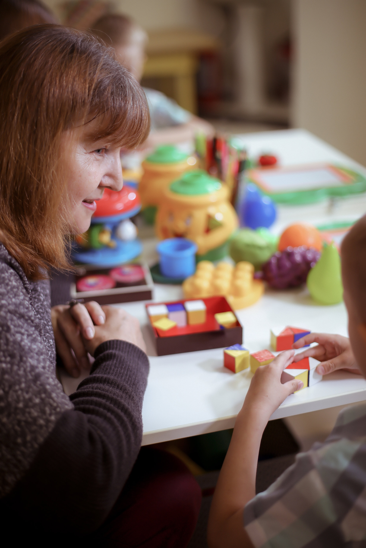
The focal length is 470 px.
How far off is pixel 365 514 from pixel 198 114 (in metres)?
4.35

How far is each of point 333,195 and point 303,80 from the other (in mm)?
2194

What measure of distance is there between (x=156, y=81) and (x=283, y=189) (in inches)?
130

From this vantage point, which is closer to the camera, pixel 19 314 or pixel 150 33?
pixel 19 314

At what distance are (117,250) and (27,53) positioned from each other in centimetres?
55

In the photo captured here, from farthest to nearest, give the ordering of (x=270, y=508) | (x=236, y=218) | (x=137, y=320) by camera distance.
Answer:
(x=236, y=218) > (x=137, y=320) > (x=270, y=508)

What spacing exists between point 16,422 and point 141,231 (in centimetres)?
81

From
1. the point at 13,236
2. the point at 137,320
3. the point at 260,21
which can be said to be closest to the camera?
the point at 13,236

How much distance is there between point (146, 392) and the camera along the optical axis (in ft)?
2.20

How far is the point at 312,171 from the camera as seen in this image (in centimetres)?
151

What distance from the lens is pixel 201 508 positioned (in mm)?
1050

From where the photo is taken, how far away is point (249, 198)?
3.84 feet

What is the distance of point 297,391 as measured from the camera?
65 cm

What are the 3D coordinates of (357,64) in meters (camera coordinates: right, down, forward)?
(1.03, -1.24, 2.79)

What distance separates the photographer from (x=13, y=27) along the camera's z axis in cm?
129

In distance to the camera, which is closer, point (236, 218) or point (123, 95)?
point (123, 95)

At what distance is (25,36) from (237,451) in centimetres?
57

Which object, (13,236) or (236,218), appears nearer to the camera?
(13,236)

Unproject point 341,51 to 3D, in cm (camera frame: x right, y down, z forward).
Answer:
(96, -135, 286)

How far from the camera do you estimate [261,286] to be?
92cm

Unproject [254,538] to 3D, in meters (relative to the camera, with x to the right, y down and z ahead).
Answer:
(0.08, 0.28, 0.50)

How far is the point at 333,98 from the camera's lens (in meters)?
2.98

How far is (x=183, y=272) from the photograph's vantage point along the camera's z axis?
982 millimetres
